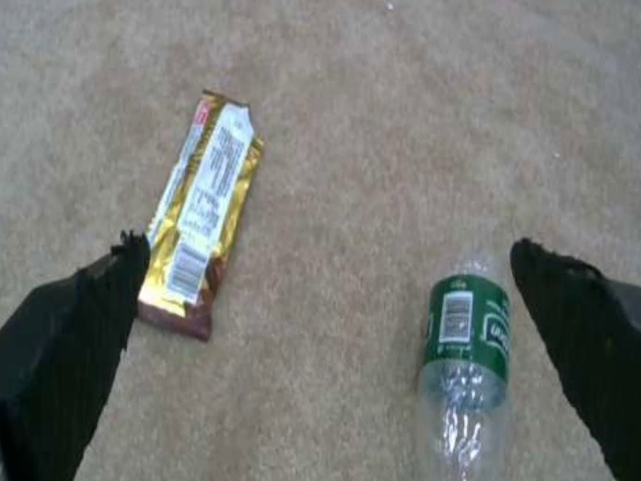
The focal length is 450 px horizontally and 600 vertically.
Input: I need the actual distance from the spot at [237, 150] to the green label located at [466, 355], not the on-screen one.
A. 23.4 centimetres
B. 46.1 centimetres
Output: A
Input: Does the gold bar wrapper located at [203, 212] or the green label located at [466, 355] sit farther from the camera?
A. the gold bar wrapper
B. the green label
Output: A
Input: What distance is the spot at [208, 10] from the camera at?
A. 117.0 centimetres
B. 78.2 centimetres
C. 175.0 centimetres
D. 52.3 centimetres
Output: D
Input: Where along the depth axis is the spot at [491, 262], counting from the camera?
A. 91.2 centimetres
B. 42.5 centimetres
C. 19.8 centimetres
D. 195.9 centimetres
Output: B
Input: I'm checking: the spot at [392, 90] further than 100 centimetres from the camera?
A. No
B. Yes
Output: A
Input: From where this photo was taken, how far away is the spot at [349, 461]?
A. 3.1 centimetres
B. 14.3 centimetres
C. 30.8 centimetres
D. 6.6 centimetres
Output: C
Input: Next: the spot at [237, 150] or the spot at [144, 31], which is closer to the camera?
A. the spot at [237, 150]
B. the spot at [144, 31]
Output: A
Input: What's the camera depth reading for the spot at [558, 36]?
A. 66.0 centimetres
B. 98.7 centimetres
C. 147.6 centimetres
Output: A
